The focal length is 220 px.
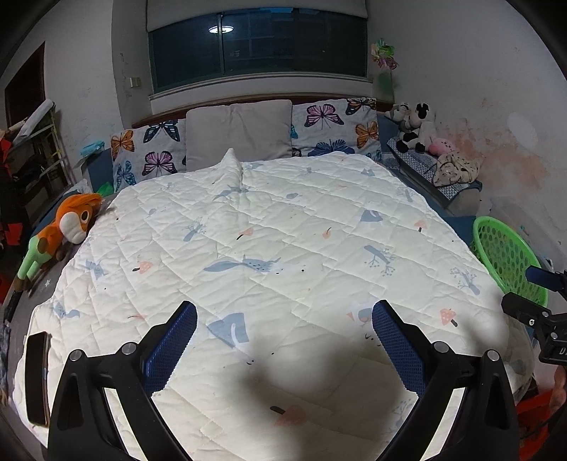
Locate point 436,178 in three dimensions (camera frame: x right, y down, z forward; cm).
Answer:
(79.8, -32.6, 89.2)

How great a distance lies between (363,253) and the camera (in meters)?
0.295

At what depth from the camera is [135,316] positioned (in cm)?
22.6

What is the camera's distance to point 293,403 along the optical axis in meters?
0.156

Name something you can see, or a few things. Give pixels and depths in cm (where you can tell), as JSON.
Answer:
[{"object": "toy", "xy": [60, 231]}, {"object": "quilt", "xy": [283, 231], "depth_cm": 33.8}]

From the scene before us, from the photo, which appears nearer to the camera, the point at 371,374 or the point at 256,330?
the point at 371,374

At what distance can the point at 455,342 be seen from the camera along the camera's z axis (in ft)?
0.574

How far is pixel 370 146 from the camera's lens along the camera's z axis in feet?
3.751

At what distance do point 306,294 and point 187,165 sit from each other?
1109mm

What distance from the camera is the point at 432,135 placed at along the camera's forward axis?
3.211 feet

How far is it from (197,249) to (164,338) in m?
0.258

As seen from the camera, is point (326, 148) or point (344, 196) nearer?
point (344, 196)

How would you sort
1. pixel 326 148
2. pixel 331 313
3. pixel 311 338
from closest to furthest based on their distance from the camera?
pixel 311 338
pixel 331 313
pixel 326 148

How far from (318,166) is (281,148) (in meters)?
0.644

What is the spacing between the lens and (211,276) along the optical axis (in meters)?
0.276

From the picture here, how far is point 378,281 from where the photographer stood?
0.257 metres

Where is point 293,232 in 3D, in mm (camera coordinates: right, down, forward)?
(17, -14, 335)

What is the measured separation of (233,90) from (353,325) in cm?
198.0
